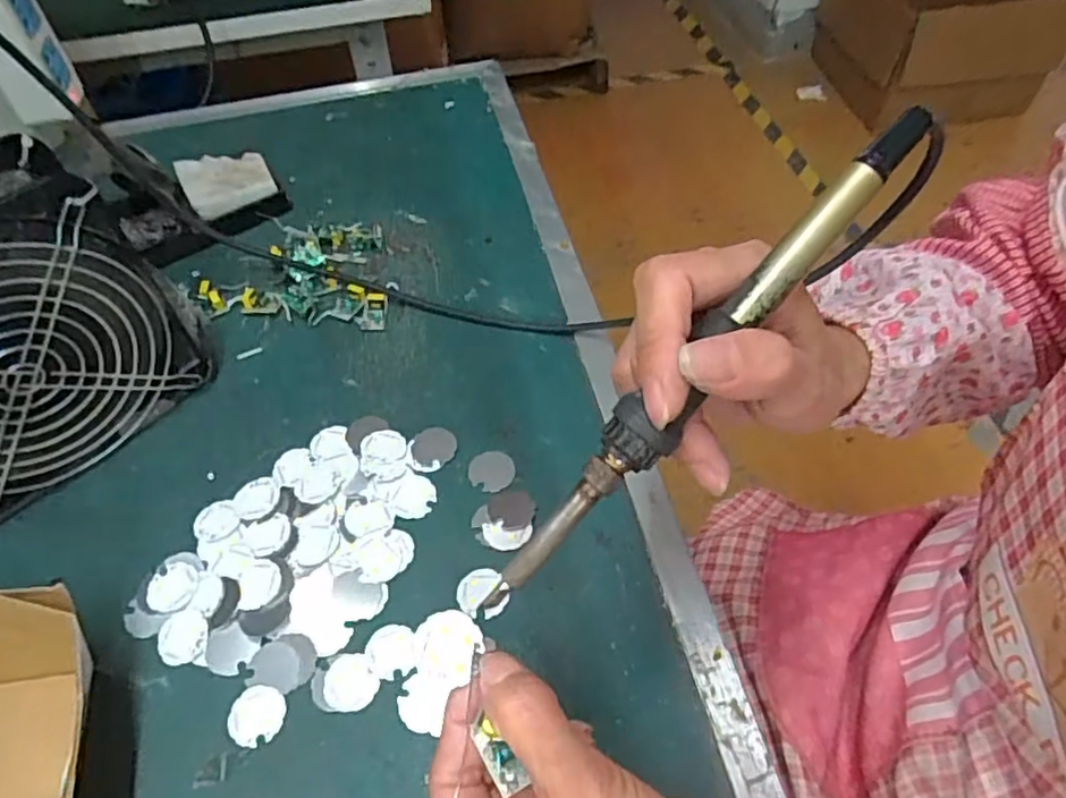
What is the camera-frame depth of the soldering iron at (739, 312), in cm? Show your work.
Edges: (939, 121), (479, 606)
Physical size across the view ≈ 20.9 cm
Apparent size = sqrt((939 - 479)^2 + (606 - 121)^2) = 668 px
Focal length ≈ 710 px
Depth = focal length * physical size / apparent size = 710 * 20.9 / 668 = 22.2 cm
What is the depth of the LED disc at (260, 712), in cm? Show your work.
Edges: (255, 685), (255, 748)
Physical size across the view ≈ 2.8 cm
Apparent size = 748 - 685 = 63 px
Depth = focal length * physical size / apparent size = 710 * 2.8 / 63 = 31.6 cm
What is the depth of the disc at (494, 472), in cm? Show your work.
Edges: (467, 472), (516, 472)
Physical size across the view ≈ 2.6 cm
Apparent size = 516 - 467 = 49 px
Depth = focal length * physical size / apparent size = 710 * 2.6 / 49 = 37.7 cm
